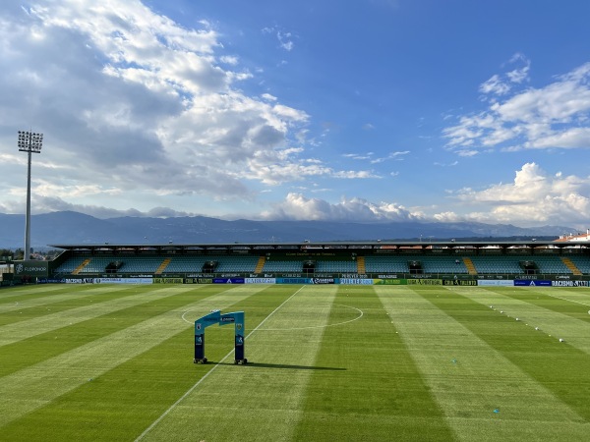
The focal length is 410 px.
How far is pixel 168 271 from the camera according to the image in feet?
218

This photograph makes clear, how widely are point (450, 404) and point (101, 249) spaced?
7185 cm

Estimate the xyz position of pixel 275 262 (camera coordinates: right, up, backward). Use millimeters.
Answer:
(-3185, -6942, -68125)

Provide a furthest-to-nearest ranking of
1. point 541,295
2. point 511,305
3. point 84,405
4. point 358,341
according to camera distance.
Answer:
1. point 541,295
2. point 511,305
3. point 358,341
4. point 84,405

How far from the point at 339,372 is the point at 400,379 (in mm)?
2490

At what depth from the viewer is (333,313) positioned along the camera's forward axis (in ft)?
106

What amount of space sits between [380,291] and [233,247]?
3012 centimetres

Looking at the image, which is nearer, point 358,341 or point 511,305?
point 358,341

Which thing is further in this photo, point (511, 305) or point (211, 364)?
point (511, 305)

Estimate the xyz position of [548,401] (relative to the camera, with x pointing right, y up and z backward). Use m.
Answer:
(8.78, -6.26, -14.22)

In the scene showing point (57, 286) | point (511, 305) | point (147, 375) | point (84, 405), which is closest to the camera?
point (84, 405)

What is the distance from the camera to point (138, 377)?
16.6 meters

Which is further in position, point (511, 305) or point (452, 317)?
point (511, 305)

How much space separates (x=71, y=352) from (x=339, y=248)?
2142 inches

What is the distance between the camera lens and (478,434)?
1177cm

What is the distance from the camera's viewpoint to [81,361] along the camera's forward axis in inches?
747

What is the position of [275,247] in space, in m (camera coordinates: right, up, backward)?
(-3.20, -4.34, -68.38)

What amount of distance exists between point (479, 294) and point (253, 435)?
40662 millimetres

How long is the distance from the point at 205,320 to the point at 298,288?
35165 mm

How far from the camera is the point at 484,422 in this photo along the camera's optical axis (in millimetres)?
12523

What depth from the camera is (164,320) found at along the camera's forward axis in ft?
96.7

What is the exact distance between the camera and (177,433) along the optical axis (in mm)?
11797

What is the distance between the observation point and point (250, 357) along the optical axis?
19.8m
